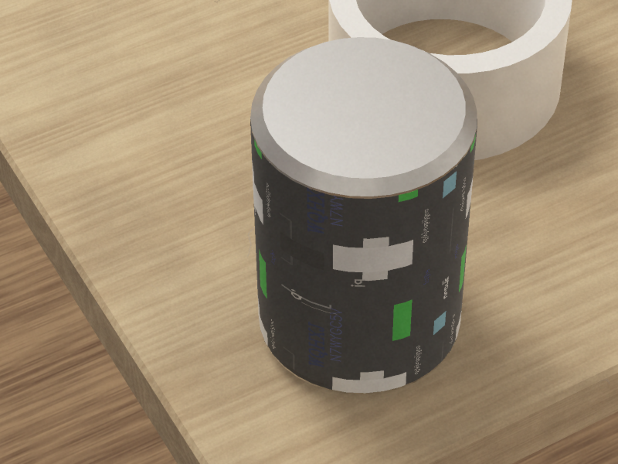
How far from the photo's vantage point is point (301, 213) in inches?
23.05

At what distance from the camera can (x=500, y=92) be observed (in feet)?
2.314

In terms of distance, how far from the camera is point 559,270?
2.265ft

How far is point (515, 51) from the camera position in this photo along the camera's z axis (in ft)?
2.301

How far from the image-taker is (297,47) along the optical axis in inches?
30.52

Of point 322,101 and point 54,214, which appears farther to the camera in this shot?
point 54,214

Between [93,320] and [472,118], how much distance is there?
0.188 metres

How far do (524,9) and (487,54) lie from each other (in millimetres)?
65

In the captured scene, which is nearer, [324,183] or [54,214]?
[324,183]

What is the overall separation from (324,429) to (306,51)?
133 millimetres

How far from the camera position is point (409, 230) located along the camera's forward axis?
0.587 m

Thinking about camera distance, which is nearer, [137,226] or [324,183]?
[324,183]

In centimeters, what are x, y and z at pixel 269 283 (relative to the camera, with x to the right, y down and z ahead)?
(-1.4, 1.8, 63.0)

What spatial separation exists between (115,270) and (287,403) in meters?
0.091

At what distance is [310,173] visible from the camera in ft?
1.883

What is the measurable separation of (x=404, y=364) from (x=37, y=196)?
0.563ft

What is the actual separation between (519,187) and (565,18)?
68 millimetres

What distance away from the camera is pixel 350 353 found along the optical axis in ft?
2.064

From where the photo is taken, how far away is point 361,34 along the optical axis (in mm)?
709

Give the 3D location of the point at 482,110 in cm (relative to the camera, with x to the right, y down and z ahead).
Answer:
(6.7, -4.7, 71.0)

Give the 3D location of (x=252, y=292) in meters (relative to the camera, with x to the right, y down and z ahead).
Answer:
(-0.021, 0.023, 0.684)
